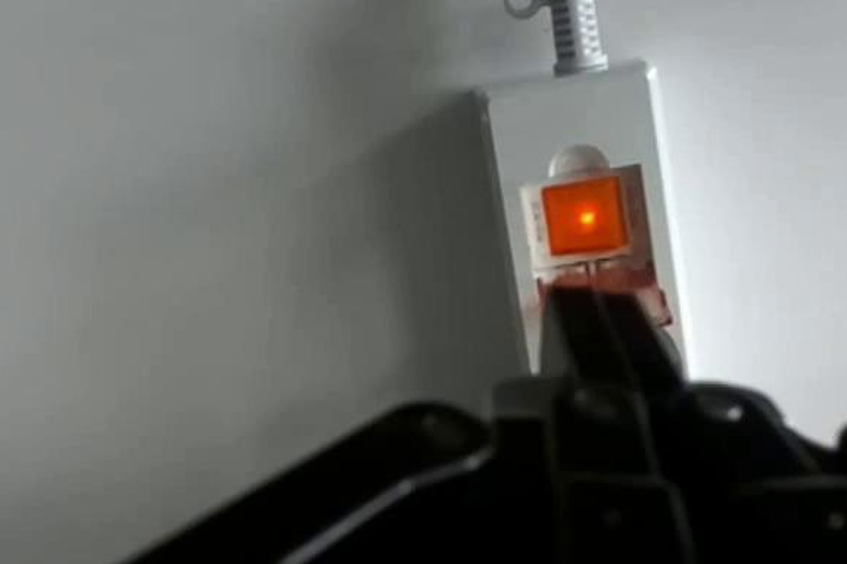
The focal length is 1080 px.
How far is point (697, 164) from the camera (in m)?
0.33
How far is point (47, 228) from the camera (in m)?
0.35
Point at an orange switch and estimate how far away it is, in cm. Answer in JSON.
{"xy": [584, 215], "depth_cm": 29.3}
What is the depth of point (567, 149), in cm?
28.7
